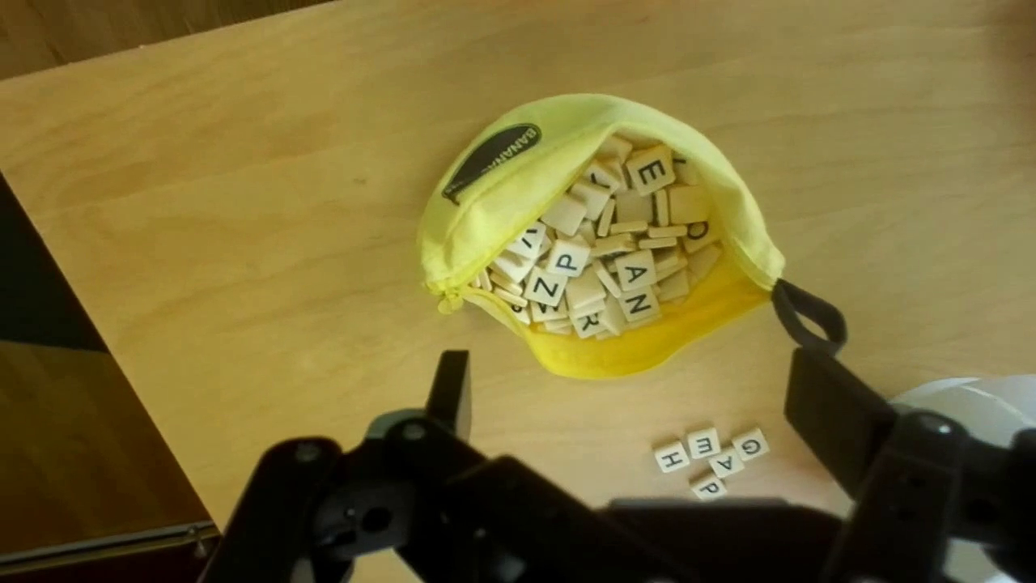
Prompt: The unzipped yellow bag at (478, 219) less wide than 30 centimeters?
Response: yes

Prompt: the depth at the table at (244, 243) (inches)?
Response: roughly 12.4 inches

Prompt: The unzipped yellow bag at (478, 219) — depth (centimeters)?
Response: roughly 26.4 centimeters

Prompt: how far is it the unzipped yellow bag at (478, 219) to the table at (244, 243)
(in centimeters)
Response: roughly 13.9 centimeters

